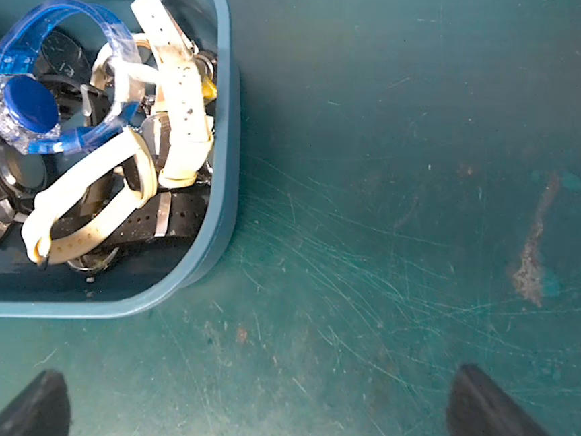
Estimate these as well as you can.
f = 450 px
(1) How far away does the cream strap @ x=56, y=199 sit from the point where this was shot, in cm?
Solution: 21.4
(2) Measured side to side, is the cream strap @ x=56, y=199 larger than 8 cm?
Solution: Nope
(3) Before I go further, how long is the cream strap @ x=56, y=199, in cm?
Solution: 7.4
